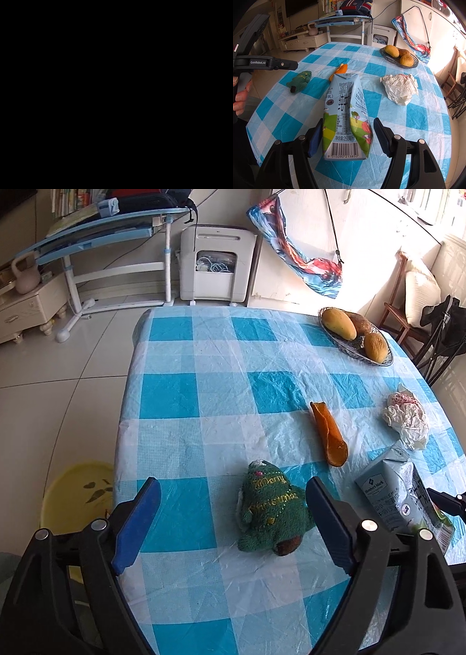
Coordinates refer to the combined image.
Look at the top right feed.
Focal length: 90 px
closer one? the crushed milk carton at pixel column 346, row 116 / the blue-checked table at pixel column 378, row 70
The crushed milk carton, it seems.

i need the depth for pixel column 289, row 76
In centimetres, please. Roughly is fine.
Around 22 centimetres.

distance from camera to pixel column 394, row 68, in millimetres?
232 millimetres.

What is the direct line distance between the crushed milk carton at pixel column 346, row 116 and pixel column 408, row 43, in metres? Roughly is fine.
~1.13 metres

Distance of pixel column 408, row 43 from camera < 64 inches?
Yes.

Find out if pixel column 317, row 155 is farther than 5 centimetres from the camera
Yes.

